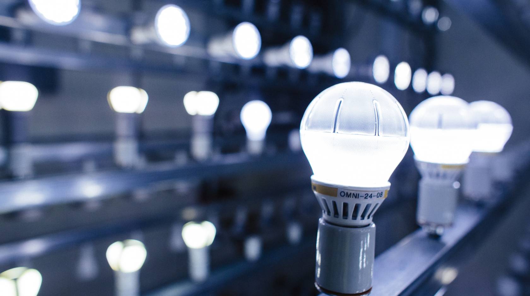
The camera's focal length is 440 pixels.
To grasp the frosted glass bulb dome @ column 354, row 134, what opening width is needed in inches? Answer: Somewhere near 2.4 inches.
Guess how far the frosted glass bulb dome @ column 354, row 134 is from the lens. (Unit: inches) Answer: That's 9.6 inches.
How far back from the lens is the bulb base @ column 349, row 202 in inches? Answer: I'd estimate 9.8 inches.
